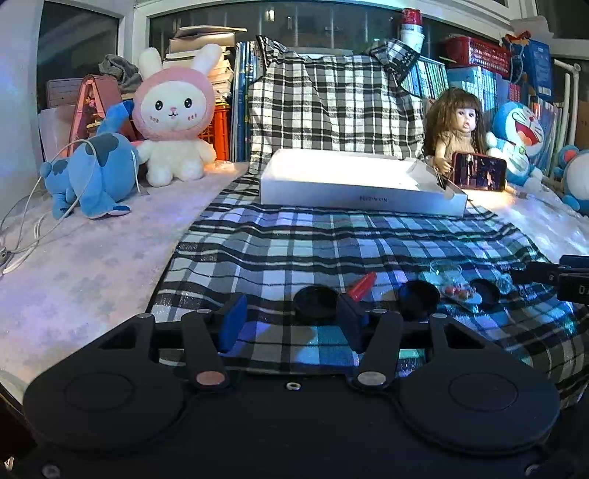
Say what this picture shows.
A black gripper reaches over a table covered with a dark plaid cloth, with small items, a white open box and several toys on or around it.
Please report the distance between the lens and the plaid cloth at (331, 243). Tell me briefly.
28.1 centimetres from the camera.
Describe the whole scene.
A dark plaid cloth is spread over a pale table, with a white open box toward the back and a few small round black items and a red object nearer the gripper. Plush toys, a long-haired doll and a phone lying on its side are arranged around the cloth. Behind them are books, folders and baskets in front of a window.
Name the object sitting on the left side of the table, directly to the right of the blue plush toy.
It is a pink and white plush bunny.
